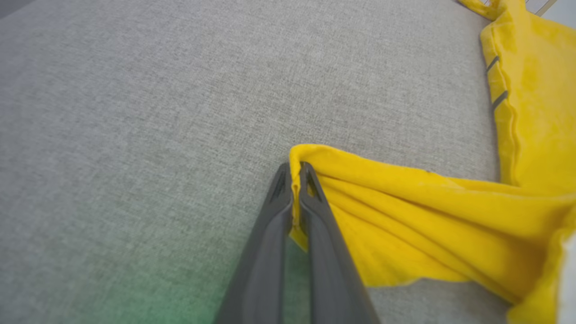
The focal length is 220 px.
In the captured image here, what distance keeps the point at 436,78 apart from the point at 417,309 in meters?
0.133

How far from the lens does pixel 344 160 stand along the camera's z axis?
101mm

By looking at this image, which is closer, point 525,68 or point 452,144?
point 452,144

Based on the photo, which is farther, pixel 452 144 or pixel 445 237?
pixel 452 144

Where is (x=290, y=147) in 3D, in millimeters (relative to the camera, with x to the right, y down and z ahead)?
(2, -3, 103)

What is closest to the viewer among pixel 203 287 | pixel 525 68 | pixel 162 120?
pixel 203 287

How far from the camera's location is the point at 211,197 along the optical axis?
9.0cm

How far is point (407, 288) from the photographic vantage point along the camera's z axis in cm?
8.5

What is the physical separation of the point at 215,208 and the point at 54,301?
0.062 meters

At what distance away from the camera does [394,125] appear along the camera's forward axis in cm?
11.7

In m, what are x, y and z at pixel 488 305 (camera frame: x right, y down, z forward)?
(0.084, 0.064, 0.085)

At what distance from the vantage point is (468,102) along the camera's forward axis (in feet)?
0.438

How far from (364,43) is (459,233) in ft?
0.410

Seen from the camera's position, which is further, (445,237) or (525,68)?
(525,68)

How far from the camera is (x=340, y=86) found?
125 mm

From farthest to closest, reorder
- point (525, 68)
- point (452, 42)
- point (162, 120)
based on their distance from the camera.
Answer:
point (452, 42), point (525, 68), point (162, 120)

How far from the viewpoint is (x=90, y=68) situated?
0.364 feet

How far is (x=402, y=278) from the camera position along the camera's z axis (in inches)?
3.40

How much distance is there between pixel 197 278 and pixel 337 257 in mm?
52

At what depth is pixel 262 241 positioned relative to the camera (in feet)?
0.210

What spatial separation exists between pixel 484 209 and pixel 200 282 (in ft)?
0.384

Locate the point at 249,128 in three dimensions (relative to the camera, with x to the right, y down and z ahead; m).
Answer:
(-0.018, -0.012, 0.105)

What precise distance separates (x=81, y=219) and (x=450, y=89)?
0.203 m
